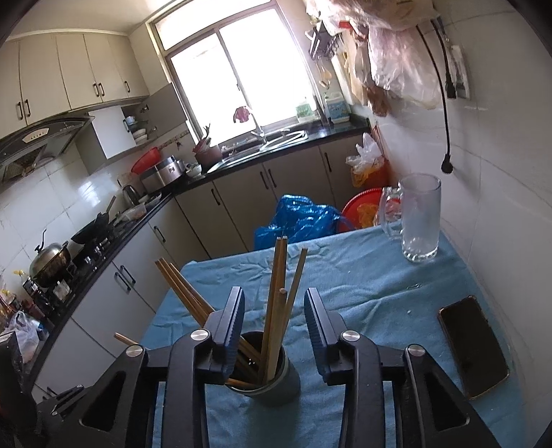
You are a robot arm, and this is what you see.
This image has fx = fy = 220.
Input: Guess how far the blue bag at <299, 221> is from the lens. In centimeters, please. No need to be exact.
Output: approximately 76cm
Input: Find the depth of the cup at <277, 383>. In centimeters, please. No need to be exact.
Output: approximately 19cm
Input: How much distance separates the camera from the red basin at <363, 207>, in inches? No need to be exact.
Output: approximately 33in
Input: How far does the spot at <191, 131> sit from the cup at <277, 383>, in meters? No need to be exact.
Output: approximately 2.07m
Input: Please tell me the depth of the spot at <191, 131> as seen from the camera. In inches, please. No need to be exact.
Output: approximately 71in
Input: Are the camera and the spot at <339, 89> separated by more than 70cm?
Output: yes
